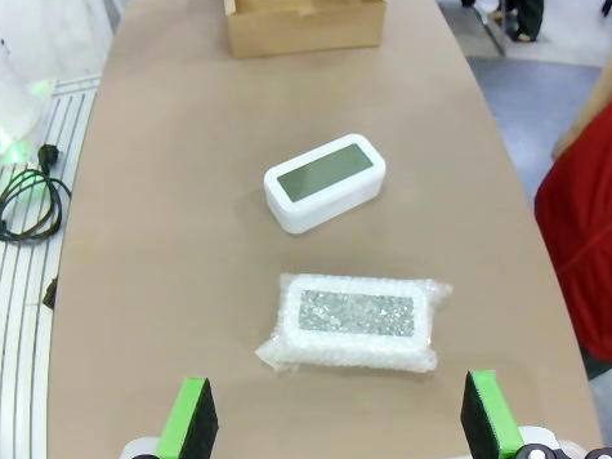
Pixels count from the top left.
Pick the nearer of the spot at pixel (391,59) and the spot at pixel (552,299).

spot at pixel (552,299)

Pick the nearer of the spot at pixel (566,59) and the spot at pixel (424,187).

spot at pixel (424,187)

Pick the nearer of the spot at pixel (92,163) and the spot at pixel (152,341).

spot at pixel (152,341)

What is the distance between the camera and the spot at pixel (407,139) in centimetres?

62

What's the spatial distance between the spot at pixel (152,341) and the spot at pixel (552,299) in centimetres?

45

